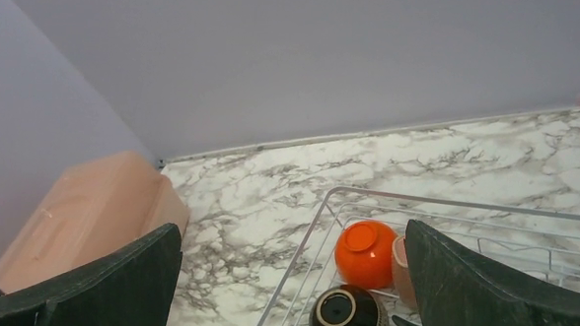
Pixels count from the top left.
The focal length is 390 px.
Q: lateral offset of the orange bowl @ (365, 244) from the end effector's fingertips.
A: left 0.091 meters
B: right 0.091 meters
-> B
